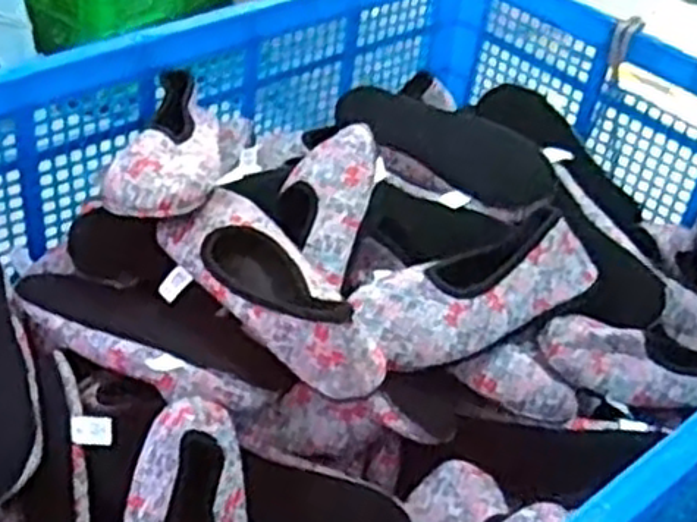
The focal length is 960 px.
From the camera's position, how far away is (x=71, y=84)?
0.940m

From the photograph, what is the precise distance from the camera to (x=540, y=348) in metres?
0.875

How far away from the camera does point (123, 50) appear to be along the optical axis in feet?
3.166

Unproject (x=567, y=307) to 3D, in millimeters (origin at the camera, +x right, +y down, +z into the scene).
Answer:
(206, 44, 914)

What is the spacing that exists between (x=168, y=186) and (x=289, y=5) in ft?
1.271

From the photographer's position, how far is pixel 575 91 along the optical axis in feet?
4.083

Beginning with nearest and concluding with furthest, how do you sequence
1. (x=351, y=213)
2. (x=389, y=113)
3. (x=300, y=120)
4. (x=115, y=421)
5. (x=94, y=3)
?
(x=115, y=421)
(x=351, y=213)
(x=389, y=113)
(x=300, y=120)
(x=94, y=3)

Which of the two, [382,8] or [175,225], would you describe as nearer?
[175,225]

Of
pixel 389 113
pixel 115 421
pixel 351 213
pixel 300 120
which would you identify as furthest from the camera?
pixel 300 120

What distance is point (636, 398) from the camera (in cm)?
86.6

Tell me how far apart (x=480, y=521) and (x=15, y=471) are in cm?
37.3

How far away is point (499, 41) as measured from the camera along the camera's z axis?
1.298 m

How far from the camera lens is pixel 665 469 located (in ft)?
2.013

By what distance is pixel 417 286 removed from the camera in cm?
82.6

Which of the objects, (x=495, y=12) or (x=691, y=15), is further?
(x=691, y=15)

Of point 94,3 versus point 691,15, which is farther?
point 691,15

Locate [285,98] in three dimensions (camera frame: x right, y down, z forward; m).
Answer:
(-0.076, -0.194, 1.151)

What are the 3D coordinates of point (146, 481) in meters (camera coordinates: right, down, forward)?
(-0.149, 0.163, 0.705)

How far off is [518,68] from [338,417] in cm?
67.3

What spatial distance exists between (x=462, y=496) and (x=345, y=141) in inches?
13.84

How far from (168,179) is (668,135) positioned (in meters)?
0.633

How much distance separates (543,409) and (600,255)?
0.182 metres

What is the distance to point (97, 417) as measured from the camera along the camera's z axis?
77.4 cm
